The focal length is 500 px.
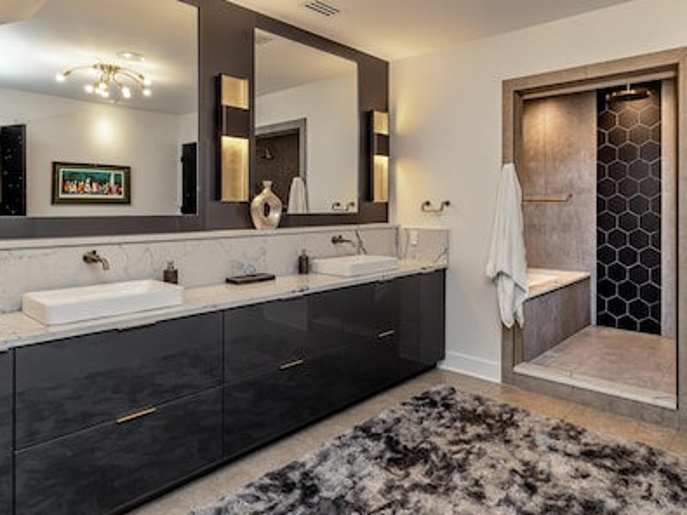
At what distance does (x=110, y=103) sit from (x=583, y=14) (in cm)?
274

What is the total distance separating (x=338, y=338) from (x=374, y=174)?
1449mm

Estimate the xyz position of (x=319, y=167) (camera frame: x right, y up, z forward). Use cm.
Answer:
(-16, 64, 349)

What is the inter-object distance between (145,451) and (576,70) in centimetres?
305

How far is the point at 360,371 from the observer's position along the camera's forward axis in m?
3.12

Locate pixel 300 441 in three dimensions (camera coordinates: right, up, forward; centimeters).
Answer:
(-21, -95, 275)

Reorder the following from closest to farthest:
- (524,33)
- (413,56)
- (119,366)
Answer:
1. (119,366)
2. (524,33)
3. (413,56)

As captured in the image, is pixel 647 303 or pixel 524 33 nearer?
pixel 524 33

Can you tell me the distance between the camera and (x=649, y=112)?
13.6 feet

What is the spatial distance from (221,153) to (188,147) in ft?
0.60

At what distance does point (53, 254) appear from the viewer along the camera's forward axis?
2365 millimetres

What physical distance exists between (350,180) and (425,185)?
1.94 ft

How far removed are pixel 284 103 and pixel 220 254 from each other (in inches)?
42.3

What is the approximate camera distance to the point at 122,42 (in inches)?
100

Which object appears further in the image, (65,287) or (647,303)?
(647,303)

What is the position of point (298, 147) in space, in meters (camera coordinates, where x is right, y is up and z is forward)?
(-0.29, 0.74, 3.32)

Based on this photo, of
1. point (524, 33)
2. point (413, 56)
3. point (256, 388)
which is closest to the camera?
point (256, 388)

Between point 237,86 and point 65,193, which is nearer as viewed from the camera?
point 65,193

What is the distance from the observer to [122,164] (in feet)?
8.53

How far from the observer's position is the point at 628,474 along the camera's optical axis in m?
2.26

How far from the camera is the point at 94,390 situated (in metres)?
2.02

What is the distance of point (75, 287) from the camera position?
240 cm

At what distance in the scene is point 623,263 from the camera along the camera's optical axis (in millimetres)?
4419
